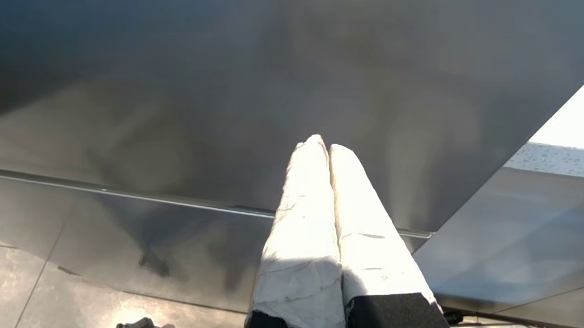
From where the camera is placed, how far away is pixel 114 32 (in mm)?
209

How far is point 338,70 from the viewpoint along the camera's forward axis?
0.676 feet

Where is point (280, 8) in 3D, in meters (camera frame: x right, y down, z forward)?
(-0.005, -0.073, 0.180)

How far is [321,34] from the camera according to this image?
7.41 inches

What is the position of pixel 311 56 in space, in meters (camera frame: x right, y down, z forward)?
(0.010, -0.056, 0.201)

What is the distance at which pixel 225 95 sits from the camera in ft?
0.782

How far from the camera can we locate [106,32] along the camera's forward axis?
0.690 ft

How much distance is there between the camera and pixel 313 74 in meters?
0.211

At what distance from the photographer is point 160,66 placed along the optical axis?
225mm

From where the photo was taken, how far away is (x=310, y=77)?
0.702ft

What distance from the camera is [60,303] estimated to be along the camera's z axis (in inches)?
39.92

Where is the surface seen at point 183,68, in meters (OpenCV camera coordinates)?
(-0.063, -0.056, 0.224)
